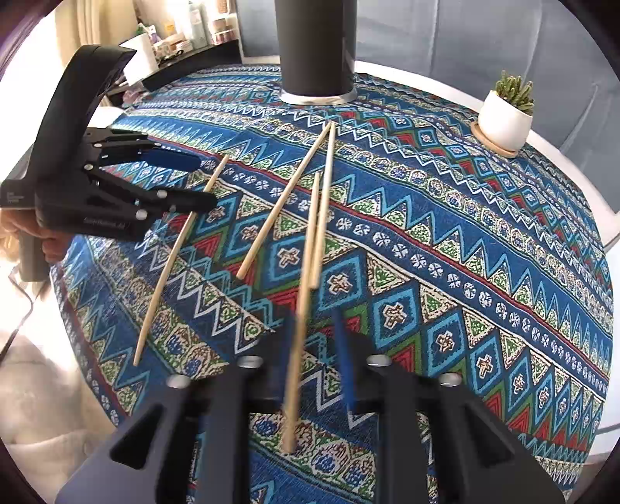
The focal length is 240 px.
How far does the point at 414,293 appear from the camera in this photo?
0.445 feet

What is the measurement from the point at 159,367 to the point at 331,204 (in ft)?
0.537

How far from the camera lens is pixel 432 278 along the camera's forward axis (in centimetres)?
14.0

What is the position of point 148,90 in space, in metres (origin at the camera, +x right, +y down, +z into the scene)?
(-0.428, -0.445, 0.408)

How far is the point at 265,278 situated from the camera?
14.5 cm

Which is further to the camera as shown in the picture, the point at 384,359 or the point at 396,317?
the point at 396,317

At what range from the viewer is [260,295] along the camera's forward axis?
139 mm

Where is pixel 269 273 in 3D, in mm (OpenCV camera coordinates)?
(-25, 9, 147)

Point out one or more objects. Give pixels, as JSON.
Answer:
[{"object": "pale wooden chopstick", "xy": [300, 337]}]

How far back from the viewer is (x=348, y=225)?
163 mm

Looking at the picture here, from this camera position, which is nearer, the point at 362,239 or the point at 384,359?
the point at 384,359

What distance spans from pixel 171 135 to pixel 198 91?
203 mm

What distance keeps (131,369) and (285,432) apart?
0.348 feet

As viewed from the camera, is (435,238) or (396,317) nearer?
(396,317)

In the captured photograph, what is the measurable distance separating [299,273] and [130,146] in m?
0.176

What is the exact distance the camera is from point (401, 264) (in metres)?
0.146

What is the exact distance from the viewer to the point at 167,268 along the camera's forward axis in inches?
5.92

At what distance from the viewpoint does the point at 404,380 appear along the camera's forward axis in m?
0.065
